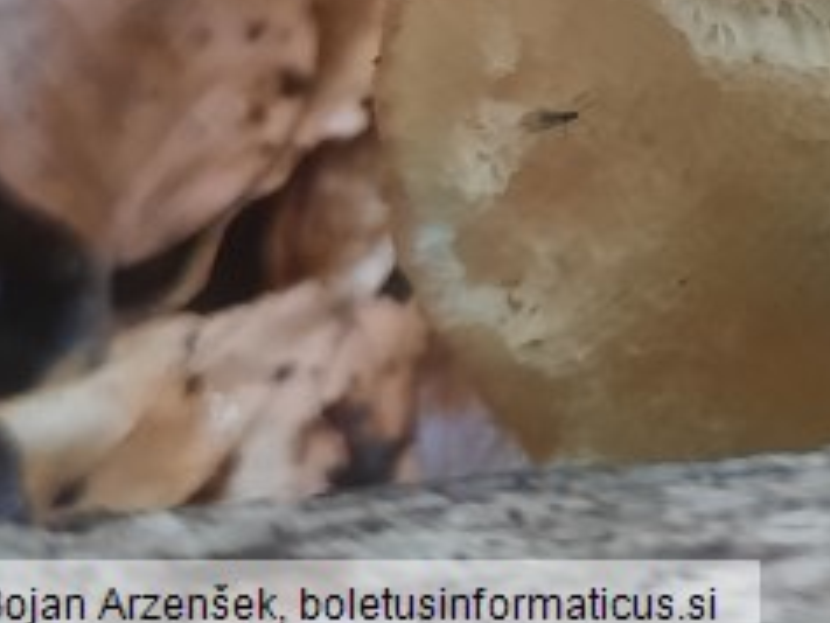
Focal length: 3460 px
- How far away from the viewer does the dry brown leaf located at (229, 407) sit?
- 20.5 cm
